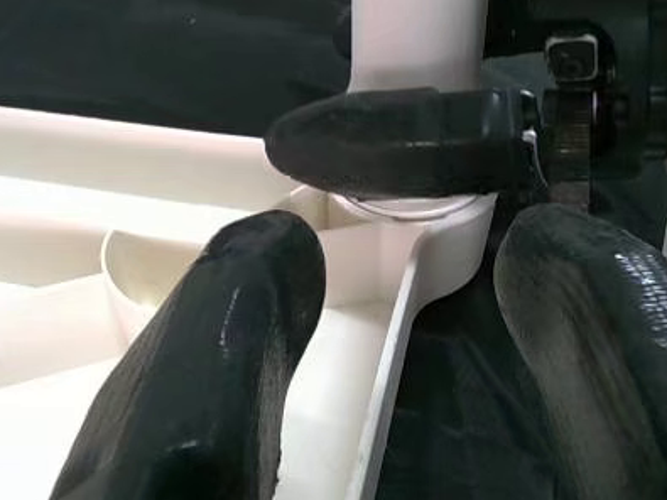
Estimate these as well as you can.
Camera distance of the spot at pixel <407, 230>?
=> Around 8.2 inches
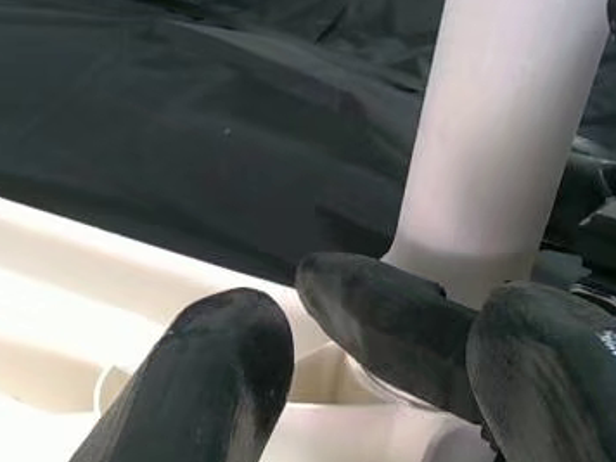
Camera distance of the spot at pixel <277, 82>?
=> Around 15.1 inches
